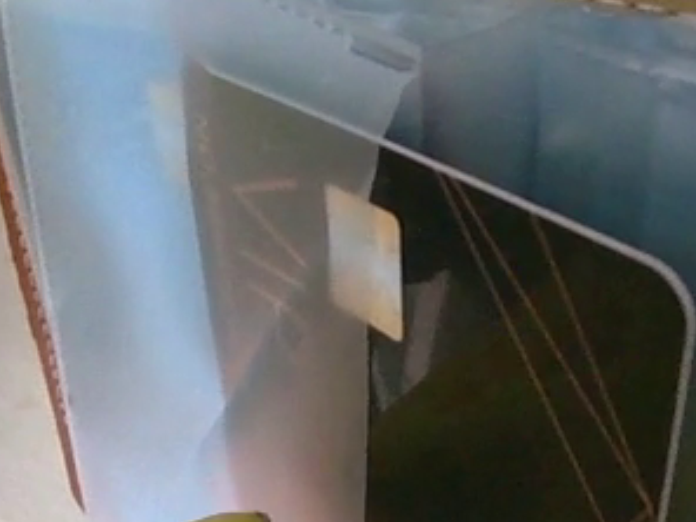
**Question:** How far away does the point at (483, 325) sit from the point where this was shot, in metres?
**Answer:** Close to 0.068 m.

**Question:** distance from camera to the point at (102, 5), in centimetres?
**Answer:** That's 9.5 cm.

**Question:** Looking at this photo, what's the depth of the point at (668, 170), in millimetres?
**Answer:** The depth is 67 mm.

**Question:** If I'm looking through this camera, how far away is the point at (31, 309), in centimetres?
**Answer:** About 15.3 cm.

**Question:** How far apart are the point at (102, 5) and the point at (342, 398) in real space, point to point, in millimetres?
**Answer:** It comes to 47 mm.

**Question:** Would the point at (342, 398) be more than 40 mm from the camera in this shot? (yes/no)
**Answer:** Yes

